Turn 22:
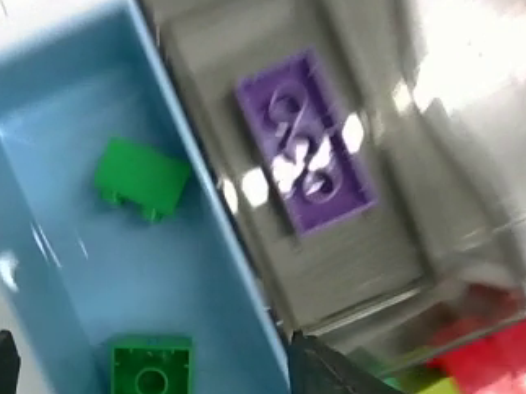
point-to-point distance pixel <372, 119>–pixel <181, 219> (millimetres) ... 88
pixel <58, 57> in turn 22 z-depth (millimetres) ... 215
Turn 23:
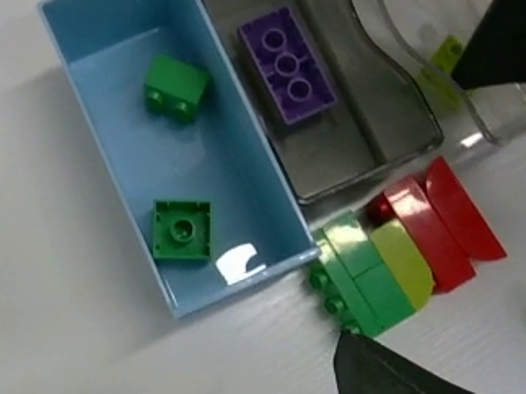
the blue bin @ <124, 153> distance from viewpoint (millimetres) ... 365
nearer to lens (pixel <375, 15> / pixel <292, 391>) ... pixel <292, 391>
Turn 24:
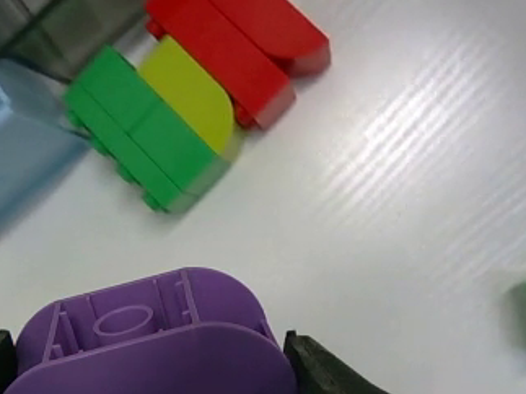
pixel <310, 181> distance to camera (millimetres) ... 269
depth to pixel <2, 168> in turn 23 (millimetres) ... 359
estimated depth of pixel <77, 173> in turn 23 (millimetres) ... 363
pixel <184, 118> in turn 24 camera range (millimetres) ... 246
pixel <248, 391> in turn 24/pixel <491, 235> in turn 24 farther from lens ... pixel <491, 235> in turn 24
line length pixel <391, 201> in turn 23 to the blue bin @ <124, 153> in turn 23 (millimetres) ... 150
